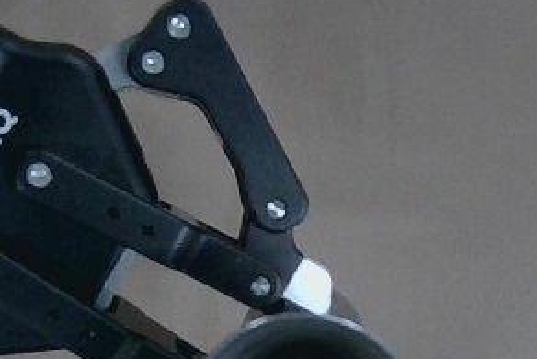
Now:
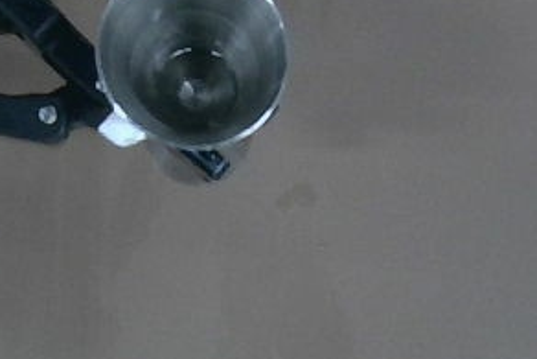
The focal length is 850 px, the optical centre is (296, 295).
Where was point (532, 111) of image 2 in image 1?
out of view
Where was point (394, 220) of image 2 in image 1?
[488, 355]
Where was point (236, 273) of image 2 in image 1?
out of view
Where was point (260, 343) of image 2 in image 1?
out of view
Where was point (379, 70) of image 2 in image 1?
[459, 187]
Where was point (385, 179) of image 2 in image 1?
[474, 310]
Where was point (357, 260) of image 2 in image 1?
out of view
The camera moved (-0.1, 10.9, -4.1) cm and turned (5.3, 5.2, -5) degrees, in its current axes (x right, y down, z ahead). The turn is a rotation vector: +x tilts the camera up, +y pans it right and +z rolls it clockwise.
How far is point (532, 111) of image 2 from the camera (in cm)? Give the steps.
Match in image 1: out of view, so can't triangulate
Depth by eye: about 44.1 cm
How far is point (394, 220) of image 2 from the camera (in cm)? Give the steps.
Match in image 1: (488, 355)
Lens distortion: small
Corrected for the turn = (488, 355) rotated by (-5.3, -5.2, 5) degrees = (401, 446)
Shift in y = 446 - 220 = 226 px
Pixels from centre = 446 - 295 = 151 px
Depth = (focal length * move down - pixels from centre * move ahead) / shift = (850 * 10.9 - 151 * (-4.1)) / 226 = (9265 - (-619.1)) / 226 = 9884.1 / 226 = 43.7 cm
